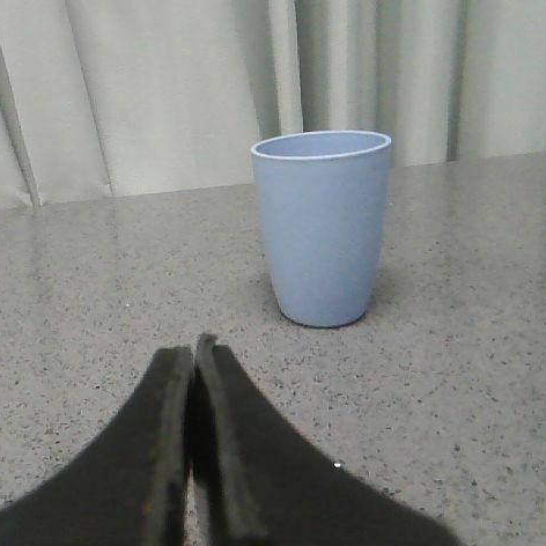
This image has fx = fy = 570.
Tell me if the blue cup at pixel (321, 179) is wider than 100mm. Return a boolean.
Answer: False
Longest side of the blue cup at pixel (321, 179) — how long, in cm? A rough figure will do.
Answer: Somewhere around 12cm.
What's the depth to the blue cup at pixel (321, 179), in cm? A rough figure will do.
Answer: 29cm, roughly.
